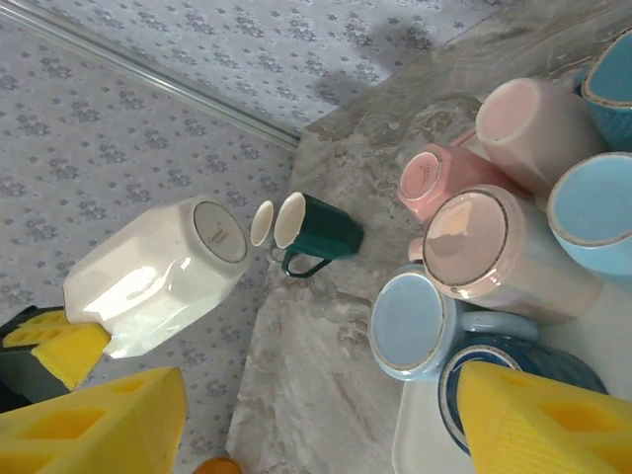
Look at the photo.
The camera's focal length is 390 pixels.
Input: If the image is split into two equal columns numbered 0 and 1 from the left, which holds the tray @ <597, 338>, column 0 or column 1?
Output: Column 1.
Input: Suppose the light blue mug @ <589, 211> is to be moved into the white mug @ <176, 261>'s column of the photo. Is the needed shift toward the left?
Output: Yes.
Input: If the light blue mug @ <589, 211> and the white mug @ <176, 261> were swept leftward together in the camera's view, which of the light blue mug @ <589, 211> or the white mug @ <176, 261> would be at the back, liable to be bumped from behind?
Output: The light blue mug.
